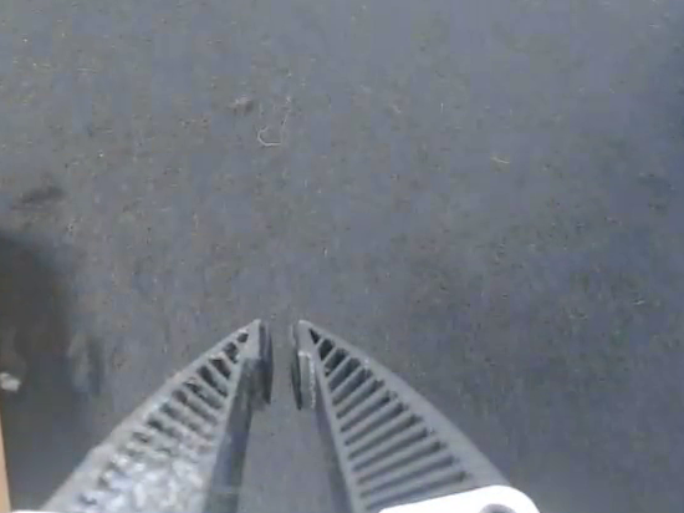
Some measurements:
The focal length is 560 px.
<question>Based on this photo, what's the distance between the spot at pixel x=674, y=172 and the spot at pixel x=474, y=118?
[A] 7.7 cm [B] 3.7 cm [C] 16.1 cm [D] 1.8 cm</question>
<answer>[A] 7.7 cm</answer>
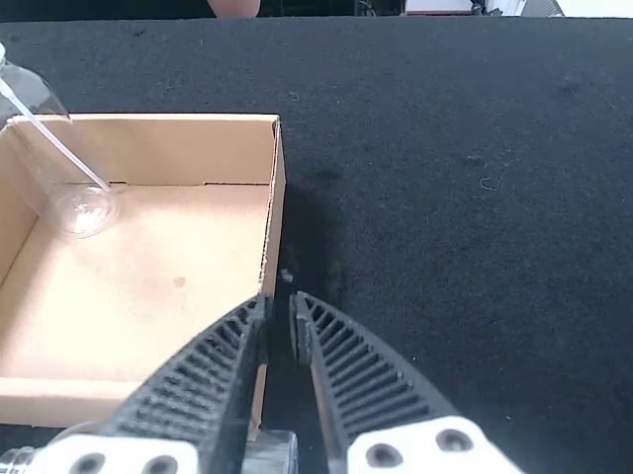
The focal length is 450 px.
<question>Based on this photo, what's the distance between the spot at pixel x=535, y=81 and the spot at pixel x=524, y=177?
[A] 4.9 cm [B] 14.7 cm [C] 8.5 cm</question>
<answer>[C] 8.5 cm</answer>
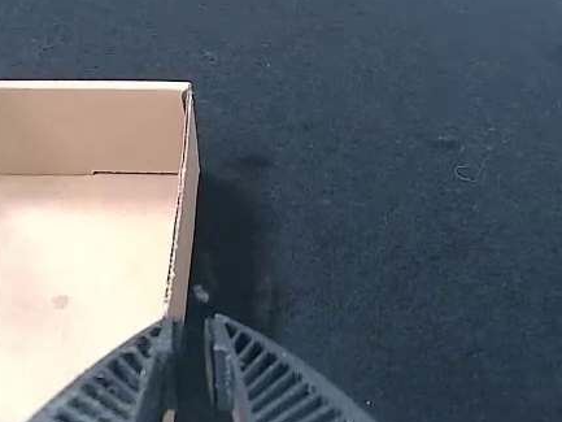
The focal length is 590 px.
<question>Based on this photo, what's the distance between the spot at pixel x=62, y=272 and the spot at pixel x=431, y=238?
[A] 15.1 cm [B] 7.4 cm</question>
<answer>[A] 15.1 cm</answer>
